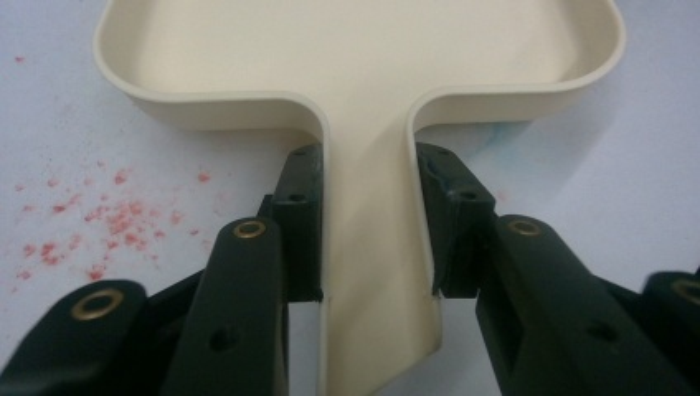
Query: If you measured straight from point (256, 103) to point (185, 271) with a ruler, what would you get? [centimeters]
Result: I get 6.9 centimeters.
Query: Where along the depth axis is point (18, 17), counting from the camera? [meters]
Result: I'd estimate 0.160 meters.
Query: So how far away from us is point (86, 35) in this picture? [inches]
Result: Roughly 6.1 inches.
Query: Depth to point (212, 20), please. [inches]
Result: I'd estimate 5.3 inches.
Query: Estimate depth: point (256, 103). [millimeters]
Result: Its depth is about 99 millimeters.
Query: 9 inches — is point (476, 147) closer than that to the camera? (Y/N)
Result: Y
